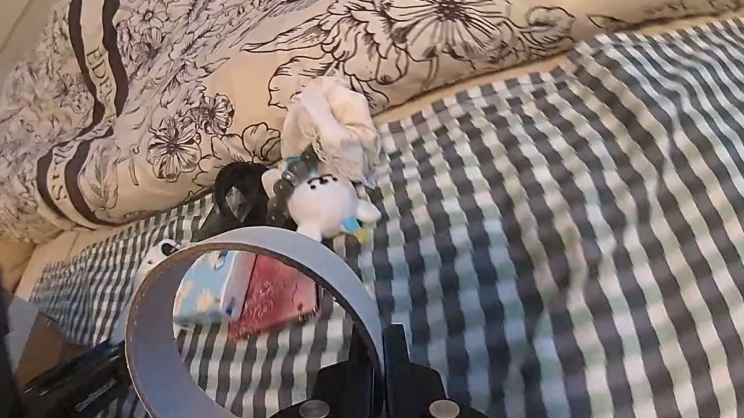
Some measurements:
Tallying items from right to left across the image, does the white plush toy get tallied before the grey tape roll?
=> yes
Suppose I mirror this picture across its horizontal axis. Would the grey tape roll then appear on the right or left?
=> left
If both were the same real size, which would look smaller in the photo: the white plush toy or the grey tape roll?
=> the white plush toy
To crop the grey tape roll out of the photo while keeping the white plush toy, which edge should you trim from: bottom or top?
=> bottom
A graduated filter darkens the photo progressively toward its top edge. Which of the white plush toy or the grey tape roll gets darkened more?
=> the white plush toy
